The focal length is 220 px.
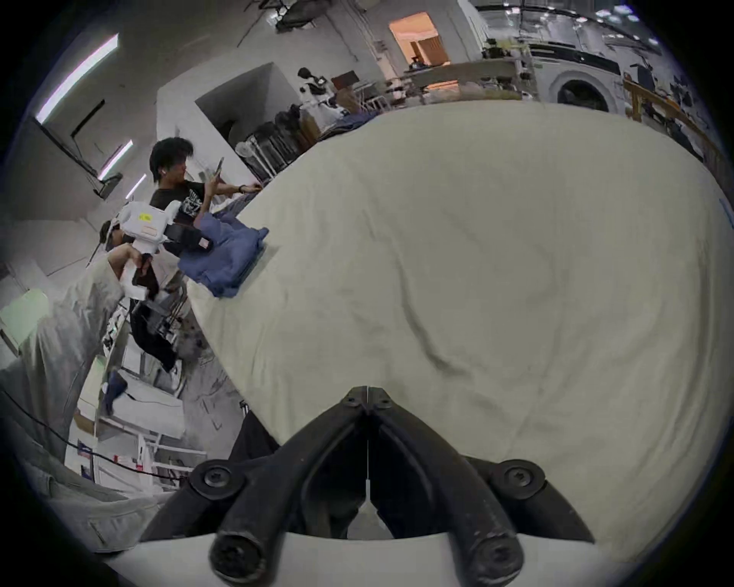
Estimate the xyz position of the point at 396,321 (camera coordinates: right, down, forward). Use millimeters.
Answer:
(30, 28, 215)

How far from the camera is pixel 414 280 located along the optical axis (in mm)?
232

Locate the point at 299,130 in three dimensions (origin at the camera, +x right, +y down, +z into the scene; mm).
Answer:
(-1440, -3480, 3641)

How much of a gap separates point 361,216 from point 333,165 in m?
0.340

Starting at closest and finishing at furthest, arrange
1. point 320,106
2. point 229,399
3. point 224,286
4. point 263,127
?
point 224,286, point 229,399, point 320,106, point 263,127

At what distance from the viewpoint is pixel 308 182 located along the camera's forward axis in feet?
1.806

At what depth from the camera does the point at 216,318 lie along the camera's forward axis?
0.370 meters

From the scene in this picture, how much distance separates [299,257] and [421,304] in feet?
0.744

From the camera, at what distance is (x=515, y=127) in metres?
0.338

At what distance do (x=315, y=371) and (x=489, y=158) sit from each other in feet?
1.431

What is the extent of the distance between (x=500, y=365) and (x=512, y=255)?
0.386 feet

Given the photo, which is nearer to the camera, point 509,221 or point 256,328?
point 509,221

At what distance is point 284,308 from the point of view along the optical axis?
0.295 meters

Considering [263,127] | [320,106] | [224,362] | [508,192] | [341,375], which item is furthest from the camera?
[263,127]

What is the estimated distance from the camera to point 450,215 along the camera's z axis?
10.31 inches

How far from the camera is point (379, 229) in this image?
11.91 inches

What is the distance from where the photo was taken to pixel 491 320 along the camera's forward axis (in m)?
0.175

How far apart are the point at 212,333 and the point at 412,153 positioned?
0.561 m

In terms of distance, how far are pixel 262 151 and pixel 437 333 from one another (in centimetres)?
482.9

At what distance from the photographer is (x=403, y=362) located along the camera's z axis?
19.0 centimetres

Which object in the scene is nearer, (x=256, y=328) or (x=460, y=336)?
(x=460, y=336)

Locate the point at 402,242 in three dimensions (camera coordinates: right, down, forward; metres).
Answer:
(0.045, -0.066, 0.271)
